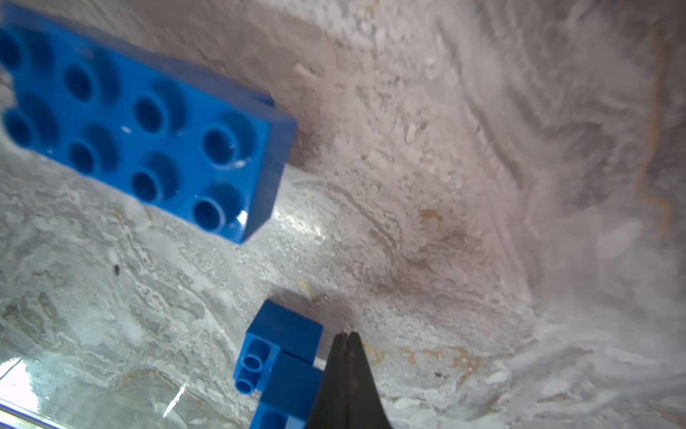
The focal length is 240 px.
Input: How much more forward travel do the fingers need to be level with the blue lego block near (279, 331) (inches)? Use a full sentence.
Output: The approach depth from the fingertips to the blue lego block near (279, 331) is about 0.5 in.
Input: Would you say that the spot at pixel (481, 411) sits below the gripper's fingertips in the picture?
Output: Yes.
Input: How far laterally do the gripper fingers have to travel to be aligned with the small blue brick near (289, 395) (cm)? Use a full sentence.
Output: The lateral offset of the small blue brick near (289, 395) from the gripper fingertips is 2.1 cm to the left.
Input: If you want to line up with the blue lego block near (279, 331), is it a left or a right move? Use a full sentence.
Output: The lateral correction needed for the blue lego block near (279, 331) is to the left.
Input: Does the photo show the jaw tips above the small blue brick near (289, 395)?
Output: Yes.
